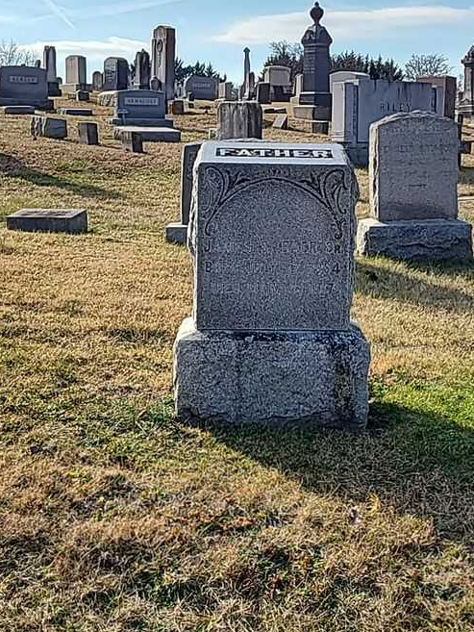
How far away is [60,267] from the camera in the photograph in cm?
716

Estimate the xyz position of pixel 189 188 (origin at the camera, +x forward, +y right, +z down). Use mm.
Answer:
(8622, -499, -1358)

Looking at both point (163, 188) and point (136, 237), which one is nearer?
point (136, 237)

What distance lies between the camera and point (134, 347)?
528cm

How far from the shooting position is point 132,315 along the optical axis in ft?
19.4

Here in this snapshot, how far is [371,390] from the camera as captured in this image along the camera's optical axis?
471cm

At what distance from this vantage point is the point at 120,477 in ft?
12.0

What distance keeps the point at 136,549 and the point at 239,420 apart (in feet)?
3.86

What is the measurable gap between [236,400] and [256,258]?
73cm

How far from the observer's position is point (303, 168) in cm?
412

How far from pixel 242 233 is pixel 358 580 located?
1856mm

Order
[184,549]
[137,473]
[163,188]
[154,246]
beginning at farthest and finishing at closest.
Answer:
[163,188] → [154,246] → [137,473] → [184,549]

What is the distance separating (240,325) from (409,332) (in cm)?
210

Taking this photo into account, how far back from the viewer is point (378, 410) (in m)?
4.42

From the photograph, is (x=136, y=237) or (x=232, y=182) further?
(x=136, y=237)

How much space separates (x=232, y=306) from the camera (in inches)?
166

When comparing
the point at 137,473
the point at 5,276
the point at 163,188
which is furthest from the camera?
the point at 163,188

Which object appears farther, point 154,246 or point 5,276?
point 154,246

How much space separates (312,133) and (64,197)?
29.4 ft

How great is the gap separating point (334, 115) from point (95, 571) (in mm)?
14556

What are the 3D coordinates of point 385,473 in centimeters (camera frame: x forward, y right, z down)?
(374, 67, 71)

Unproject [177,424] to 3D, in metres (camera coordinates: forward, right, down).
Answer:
(4.19, -0.30, 0.55)

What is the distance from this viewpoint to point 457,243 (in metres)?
8.75
